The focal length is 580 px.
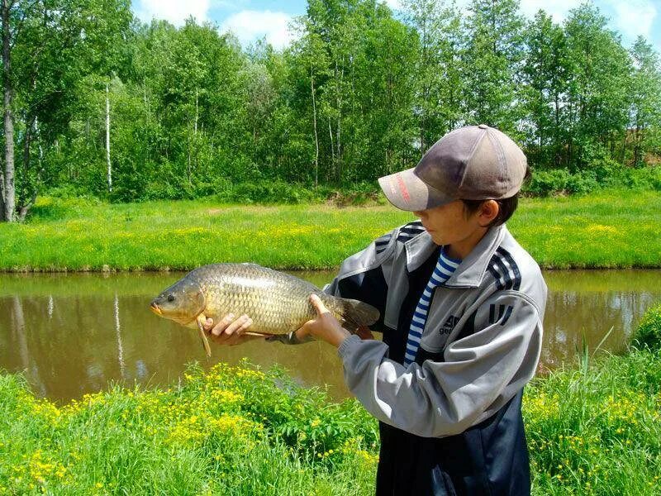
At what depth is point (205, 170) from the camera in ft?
101

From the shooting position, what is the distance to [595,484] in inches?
135

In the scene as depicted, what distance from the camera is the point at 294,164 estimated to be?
31688 millimetres

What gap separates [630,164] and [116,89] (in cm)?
2878

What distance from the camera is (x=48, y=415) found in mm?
4684

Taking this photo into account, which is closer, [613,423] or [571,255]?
[613,423]

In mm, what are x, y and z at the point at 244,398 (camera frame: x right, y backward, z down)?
(-757, -5129, 1334)

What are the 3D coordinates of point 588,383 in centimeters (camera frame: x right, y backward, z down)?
(218, -489, 115)

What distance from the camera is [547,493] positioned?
3.53 m

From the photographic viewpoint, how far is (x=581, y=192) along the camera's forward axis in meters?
26.1

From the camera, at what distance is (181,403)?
17.1 ft

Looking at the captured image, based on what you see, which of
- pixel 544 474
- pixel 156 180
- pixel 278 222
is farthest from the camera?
pixel 156 180

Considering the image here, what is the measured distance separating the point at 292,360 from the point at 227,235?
8.48 m

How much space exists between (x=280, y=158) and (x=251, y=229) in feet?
52.1

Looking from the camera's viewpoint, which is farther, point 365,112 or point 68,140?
point 365,112

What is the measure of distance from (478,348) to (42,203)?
28188 mm

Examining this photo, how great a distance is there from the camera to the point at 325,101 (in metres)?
28.9

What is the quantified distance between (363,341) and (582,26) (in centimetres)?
3428

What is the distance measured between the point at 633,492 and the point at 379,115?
90.3ft

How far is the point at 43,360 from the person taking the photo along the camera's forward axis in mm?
8391

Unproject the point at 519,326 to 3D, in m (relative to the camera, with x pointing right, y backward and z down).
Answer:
(0.50, -1.52, 0.20)

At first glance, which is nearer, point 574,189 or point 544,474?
point 544,474

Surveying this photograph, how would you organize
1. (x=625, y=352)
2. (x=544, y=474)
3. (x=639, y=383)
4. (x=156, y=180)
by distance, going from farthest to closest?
(x=156, y=180), (x=625, y=352), (x=639, y=383), (x=544, y=474)
